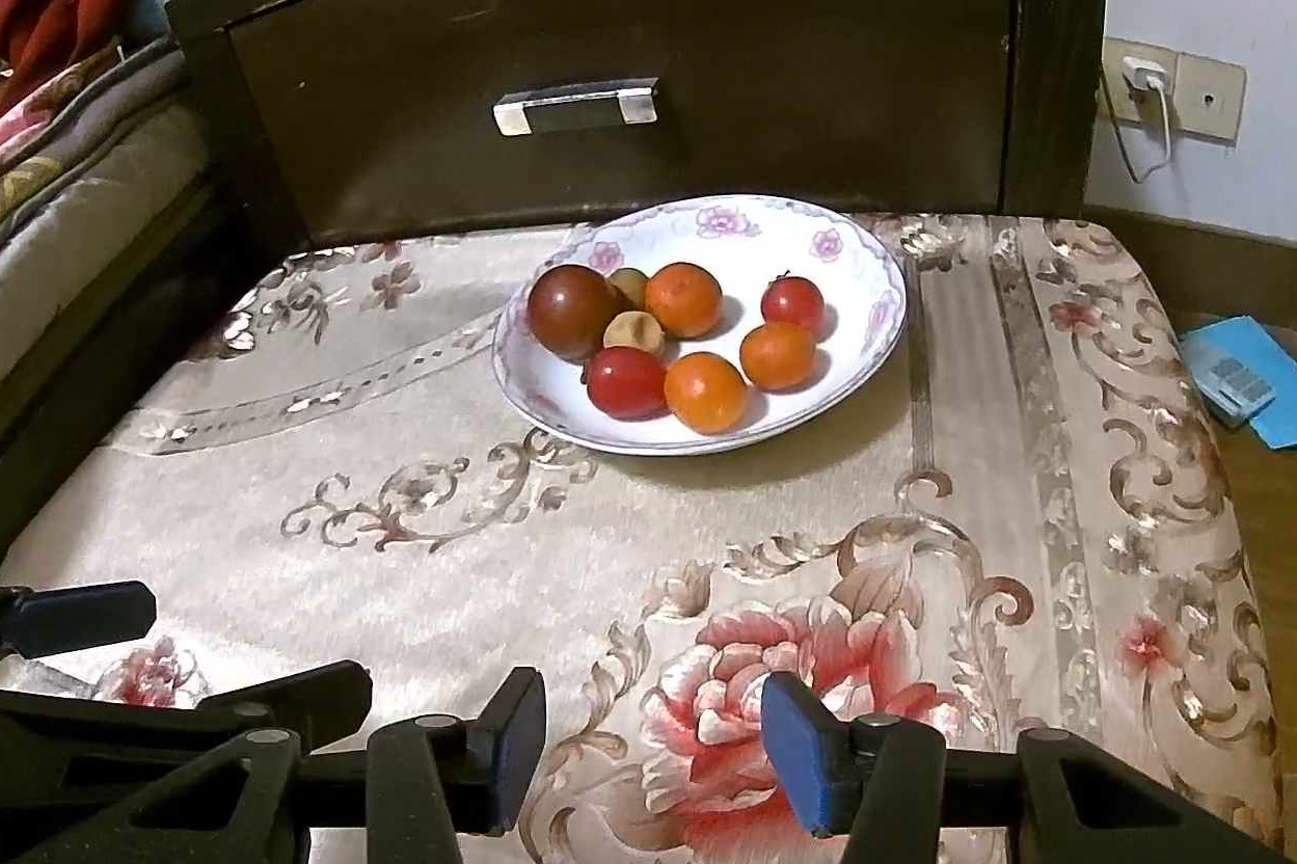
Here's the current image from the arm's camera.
Prompt: Trimming the picture strip by strip from its top, does the drawer handle @ column 575, row 105 survive longer than the blue packet @ column 1261, row 382?
Response: No.

Prompt: In a y-up frame laid over the photo, is the y component of the offset vector from the drawer handle @ column 575, row 105 toward the blue packet @ column 1261, row 382 positive or negative?
Response: Negative.

Prompt: If the arm carries something sideways from the dark red tomato @ column 572, row 309 to the blue packet @ column 1261, row 382, which direction does it move across the picture, right or left?
Response: Right.

Prompt: With x increasing toward the image's left edge, which of the blue packet @ column 1261, row 382 or the drawer handle @ column 575, row 105 has the larger x?
Response: The drawer handle.

Prompt: If someone denied that the blue packet @ column 1261, row 382 is nearer the camera than the dark red tomato @ column 572, row 309, would they be wrong or right?
Response: Right.

